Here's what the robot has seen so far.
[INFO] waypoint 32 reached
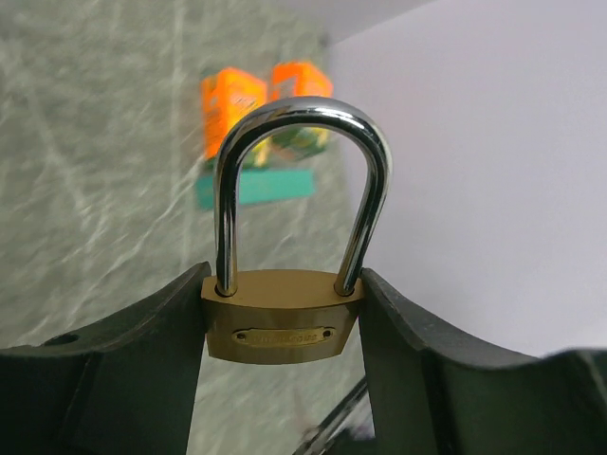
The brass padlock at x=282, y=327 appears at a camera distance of one hundred twenty millimetres.
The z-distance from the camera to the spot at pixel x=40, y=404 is fifty-three millimetres.
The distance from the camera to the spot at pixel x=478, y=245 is six hundred seventy-two millimetres.
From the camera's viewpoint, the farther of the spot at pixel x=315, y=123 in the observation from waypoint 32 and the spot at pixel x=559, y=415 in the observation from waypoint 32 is the spot at pixel x=315, y=123 in the observation from waypoint 32.
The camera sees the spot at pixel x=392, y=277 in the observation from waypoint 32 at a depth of seven hundred eighty-one millimetres.
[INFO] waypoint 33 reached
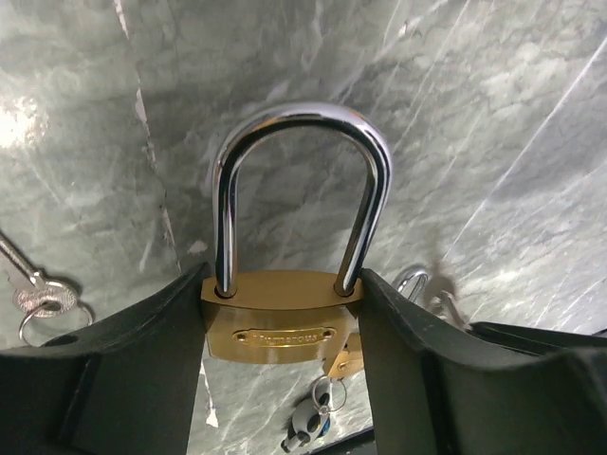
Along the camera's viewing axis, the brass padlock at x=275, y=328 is one hundred twenty-two millimetres out.
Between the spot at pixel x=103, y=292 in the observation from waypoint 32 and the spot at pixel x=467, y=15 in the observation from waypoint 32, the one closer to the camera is the spot at pixel x=103, y=292 in the observation from waypoint 32.
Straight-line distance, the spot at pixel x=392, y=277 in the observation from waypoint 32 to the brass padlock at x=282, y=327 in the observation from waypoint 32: six hundred ninety-two millimetres.
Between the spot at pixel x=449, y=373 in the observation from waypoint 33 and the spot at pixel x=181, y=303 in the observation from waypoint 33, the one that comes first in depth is the spot at pixel x=449, y=373 in the observation from waypoint 33.
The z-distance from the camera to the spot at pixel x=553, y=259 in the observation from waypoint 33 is two hundred sixty-seven millimetres.
